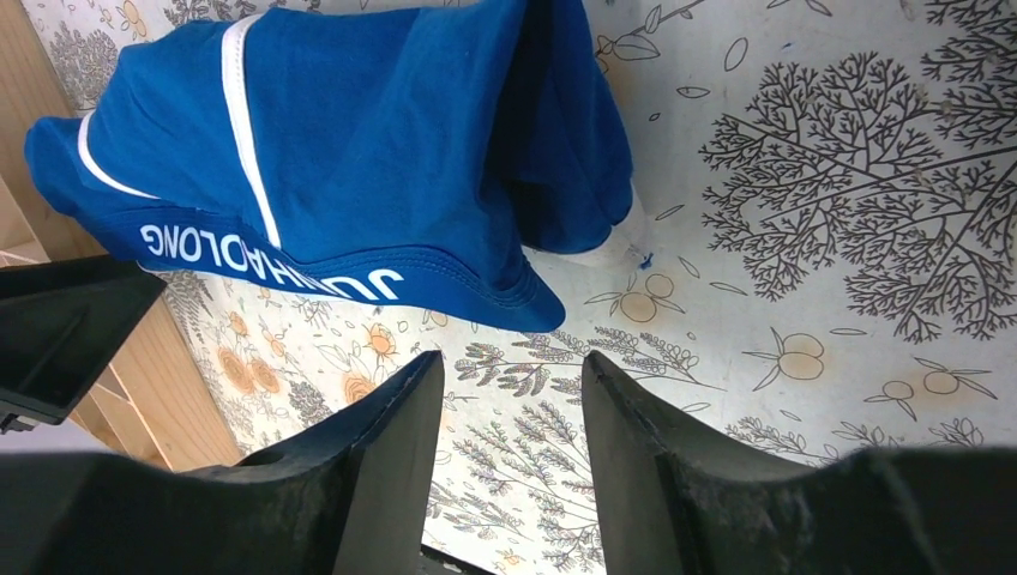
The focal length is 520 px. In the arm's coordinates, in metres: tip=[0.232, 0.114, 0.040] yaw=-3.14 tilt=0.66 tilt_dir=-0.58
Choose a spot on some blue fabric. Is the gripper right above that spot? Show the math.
Blue fabric: pixel (386, 95)
Where the gripper would land: (571, 300)
Error right in the picture ≈ -0.034 m
Error up in the picture ≈ 0.069 m
Picture right, in the arm's axes = (cos(yaw), sin(yaw)) = (cos(-3.14), sin(-3.14)) = (-1.000, -0.002)
Picture up, in the arm's axes = (-sin(yaw), cos(yaw)) = (0.002, -1.000)
Move = error right × picture right + error up × picture up = -0.034 × (-1.000, -0.002) + 0.069 × (0.002, -1.000) = (0.034, -0.069) m
Target = tip + move = (0.232, 0.114) + (0.034, -0.069) = (0.266, 0.045) m
Length of the move = √(0.034² + (-0.069)²) = 0.077 m
Lined up (within 0.02 m)? 0.077 ≥ 0.02, so no
